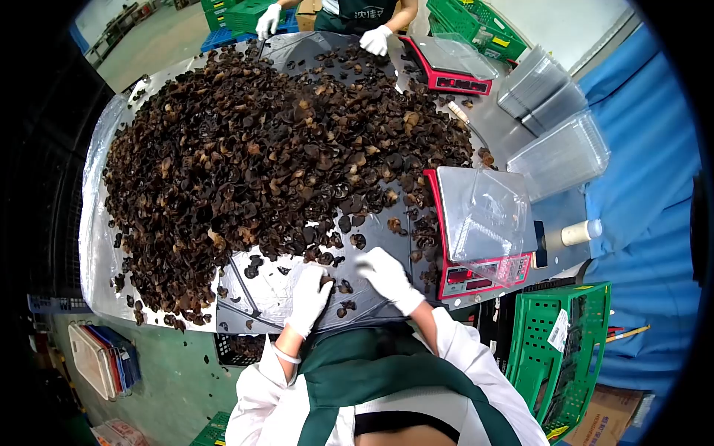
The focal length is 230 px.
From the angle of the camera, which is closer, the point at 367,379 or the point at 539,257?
the point at 367,379

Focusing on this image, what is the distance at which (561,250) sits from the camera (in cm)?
63.9

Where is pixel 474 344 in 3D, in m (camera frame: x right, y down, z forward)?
(0.214, 0.214, 0.344)

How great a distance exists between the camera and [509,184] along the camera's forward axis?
514 millimetres

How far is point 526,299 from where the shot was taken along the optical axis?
52.4 centimetres

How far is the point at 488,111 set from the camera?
31.46 inches

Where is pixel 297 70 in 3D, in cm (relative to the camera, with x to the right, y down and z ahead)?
(-21.2, -55.8, 64.9)

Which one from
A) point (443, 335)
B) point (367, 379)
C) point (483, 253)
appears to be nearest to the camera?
point (367, 379)

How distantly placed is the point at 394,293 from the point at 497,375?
10.09 inches

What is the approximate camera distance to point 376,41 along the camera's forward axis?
0.599 m

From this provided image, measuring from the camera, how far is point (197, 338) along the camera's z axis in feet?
3.738

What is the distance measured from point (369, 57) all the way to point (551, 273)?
1059 millimetres

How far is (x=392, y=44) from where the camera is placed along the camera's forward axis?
0.780 meters

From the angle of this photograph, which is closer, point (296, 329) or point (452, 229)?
point (296, 329)

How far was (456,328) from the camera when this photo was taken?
0.376 meters

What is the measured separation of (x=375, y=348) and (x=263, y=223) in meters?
0.359

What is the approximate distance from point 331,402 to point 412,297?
0.271 metres

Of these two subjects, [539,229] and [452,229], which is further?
[539,229]

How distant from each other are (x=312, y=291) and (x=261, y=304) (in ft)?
0.487

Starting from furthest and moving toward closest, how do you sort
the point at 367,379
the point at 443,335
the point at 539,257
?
the point at 539,257
the point at 443,335
the point at 367,379

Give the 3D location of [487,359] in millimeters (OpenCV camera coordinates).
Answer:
(230, 232, 311)

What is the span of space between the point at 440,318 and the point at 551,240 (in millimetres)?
635

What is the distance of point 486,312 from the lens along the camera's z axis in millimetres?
760
